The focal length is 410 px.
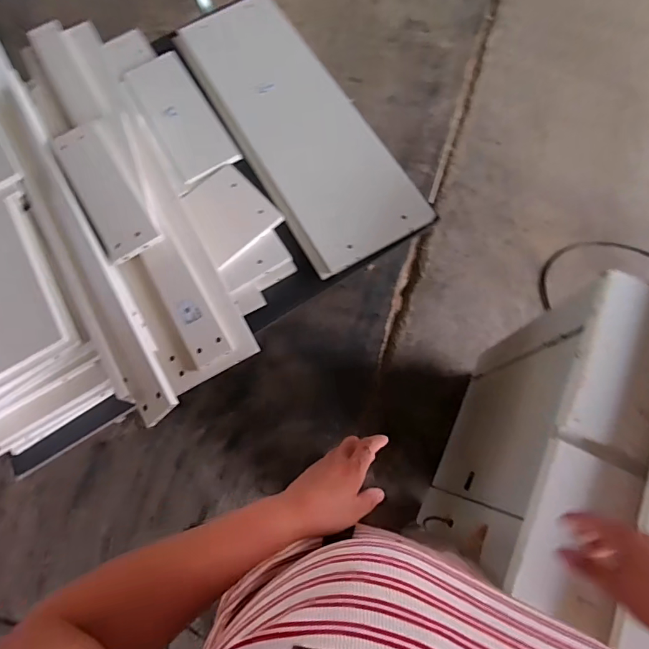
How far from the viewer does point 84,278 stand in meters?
0.908

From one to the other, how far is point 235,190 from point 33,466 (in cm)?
88.5

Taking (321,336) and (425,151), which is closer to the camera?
(321,336)

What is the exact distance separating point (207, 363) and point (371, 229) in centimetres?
54.8

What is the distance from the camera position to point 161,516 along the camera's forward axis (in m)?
1.391

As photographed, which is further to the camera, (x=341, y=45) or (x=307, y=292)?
(x=341, y=45)

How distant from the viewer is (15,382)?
0.889m

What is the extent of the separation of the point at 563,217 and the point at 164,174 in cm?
184.0

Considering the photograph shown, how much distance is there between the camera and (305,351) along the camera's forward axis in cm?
155.0

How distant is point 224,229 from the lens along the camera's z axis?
1089 mm

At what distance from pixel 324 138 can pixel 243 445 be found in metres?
1.050

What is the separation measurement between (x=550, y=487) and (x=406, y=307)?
101.1cm

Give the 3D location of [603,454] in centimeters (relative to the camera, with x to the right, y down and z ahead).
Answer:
(44.0, 20.4, 66.8)

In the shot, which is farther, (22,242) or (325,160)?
(325,160)

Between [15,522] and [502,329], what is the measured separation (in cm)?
186.4

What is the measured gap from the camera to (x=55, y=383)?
973 millimetres

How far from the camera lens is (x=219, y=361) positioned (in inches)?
34.42

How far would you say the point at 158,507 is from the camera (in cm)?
140.5

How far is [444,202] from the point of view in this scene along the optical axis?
5.691ft

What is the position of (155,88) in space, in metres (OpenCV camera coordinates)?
(-0.526, -0.736, 1.257)

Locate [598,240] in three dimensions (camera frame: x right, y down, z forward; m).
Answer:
(1.290, -0.398, 1.966)

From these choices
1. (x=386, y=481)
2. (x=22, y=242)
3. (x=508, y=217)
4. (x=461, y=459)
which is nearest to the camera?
(x=22, y=242)

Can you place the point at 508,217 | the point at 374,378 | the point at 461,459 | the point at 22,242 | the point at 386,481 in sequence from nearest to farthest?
1. the point at 22,242
2. the point at 461,459
3. the point at 386,481
4. the point at 374,378
5. the point at 508,217
